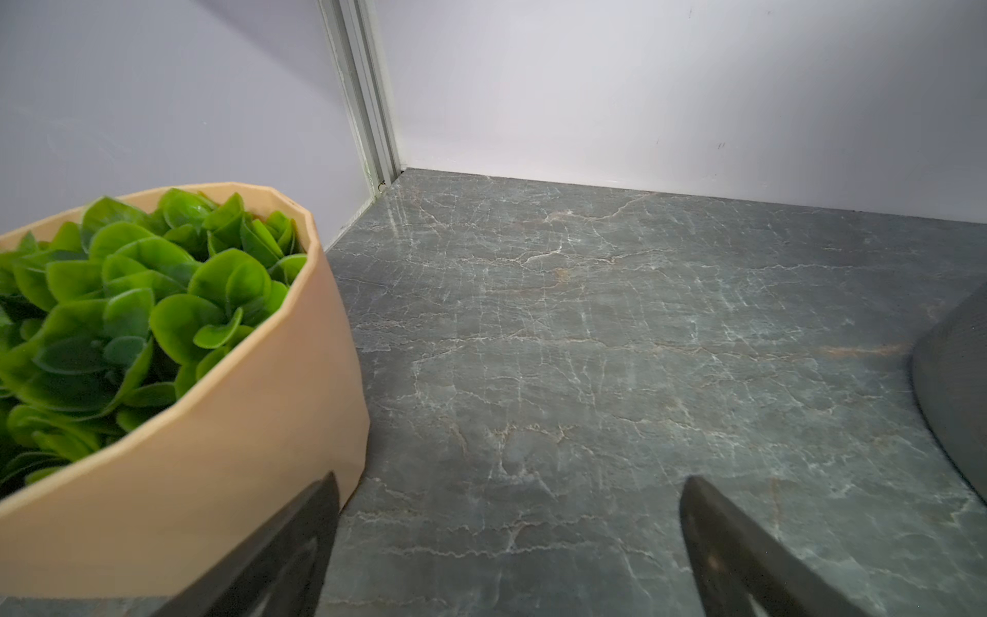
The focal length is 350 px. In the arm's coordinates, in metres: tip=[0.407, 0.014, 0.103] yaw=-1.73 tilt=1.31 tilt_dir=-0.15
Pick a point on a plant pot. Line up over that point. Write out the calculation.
Plant pot: at (121, 528)
Spot straight below the gripper: (501, 589)
Gap right in the picture: about -0.092 m
Gap up in the picture: about -0.006 m (measured in the arm's xy plane; from this camera angle, the point appears above the landing spot)
Picture right, in the arm's axes = (cos(yaw), sin(yaw)) = (cos(-1.73), sin(-1.73)) = (-0.159, -0.987)
Picture up, in the arm's axes = (-sin(yaw), cos(yaw)) = (0.987, -0.159)
Move = gap right * picture right + gap up * picture up = -0.092 * (-0.159, -0.987) + (-0.006) * (0.987, -0.159) = (0.009, 0.092) m
New position = tip + move = (0.407, 0.014) + (0.009, 0.092) = (0.416, 0.106) m
Distance to move = sqrt(0.009^2 + 0.092^2) = 0.092 m
Lined up before moving (within 0.02 m)? 0.092 >= 0.02, so no
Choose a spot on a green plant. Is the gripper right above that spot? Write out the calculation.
Green plant: at (131, 301)
Spot straight below the gripper: (501, 589)
Gap right in the picture: about -0.111 m
Gap up in the picture: about 0.045 m
Picture right, in the arm's axes = (cos(yaw), sin(yaw)) = (cos(-1.73), sin(-1.73)) = (-0.159, -0.987)
Picture up, in the arm's axes = (-sin(yaw), cos(yaw)) = (0.987, -0.159)
Move = gap right * picture right + gap up * picture up = -0.111 * (-0.159, -0.987) + 0.045 * (0.987, -0.159) = (0.062, 0.102) m
New position = tip + move = (0.407, 0.014) + (0.062, 0.102) = (0.469, 0.116) m
Distance to move = sqrt(0.062^2 + 0.102^2) = 0.119 m
Lined up (within 0.02 m)? 0.119 >= 0.02, so no
